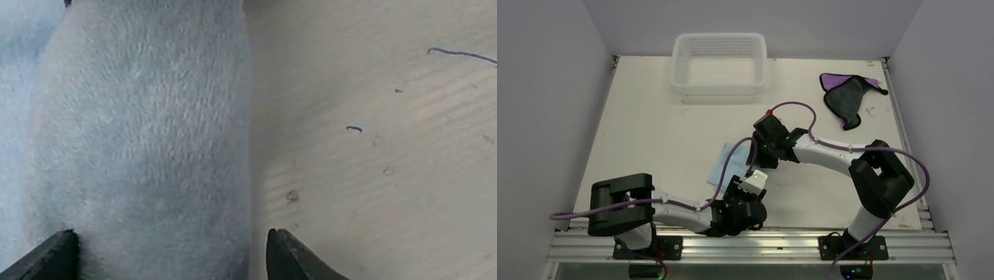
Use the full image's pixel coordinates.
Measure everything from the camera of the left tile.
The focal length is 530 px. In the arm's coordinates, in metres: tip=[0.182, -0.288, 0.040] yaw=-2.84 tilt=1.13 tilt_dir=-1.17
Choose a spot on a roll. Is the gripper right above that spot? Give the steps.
Roll: at (147, 139)
Going straight down, the gripper lands at: (158, 249)
Gap right in the picture ≈ 0.003 m
Gap up in the picture ≈ 0.024 m
Picture right, in the arm's axes = (cos(yaw), sin(yaw)) = (cos(-2.84), sin(-2.84)) = (-0.955, -0.297)
Picture up, in the arm's axes = (-sin(yaw), cos(yaw)) = (0.297, -0.955)
Move = gap right × picture right + gap up × picture up = 0.003 × (-0.955, -0.297) + 0.024 × (0.297, -0.955) = (0.004, -0.024) m
New position = tip + move = (0.182, -0.288) + (0.004, -0.024) = (0.186, -0.312) m
Distance to move = √(0.004² + (-0.024)²) = 0.024 m
Lined up (within 0.02 m)? 0.024 ≥ 0.02, so no
